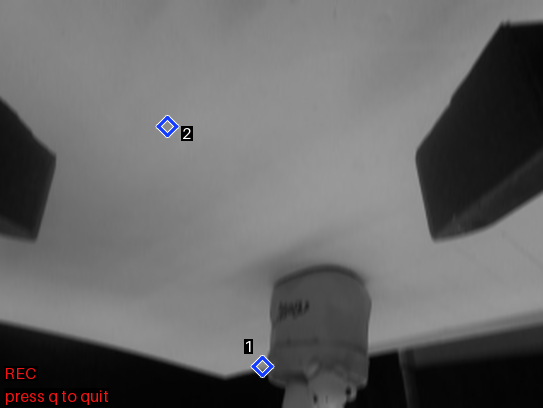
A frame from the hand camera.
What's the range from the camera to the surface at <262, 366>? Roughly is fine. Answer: The distance from the camera to the surface at <262, 366> is 23 inches.
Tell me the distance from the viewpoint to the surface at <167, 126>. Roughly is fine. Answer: Seen from the camera, the surface at <167, 126> lies at a depth of 7 inches.
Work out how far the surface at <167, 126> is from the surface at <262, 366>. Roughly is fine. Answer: The straight-line distance between the surface at <167, 126> and the surface at <262, 366> is 20 inches.
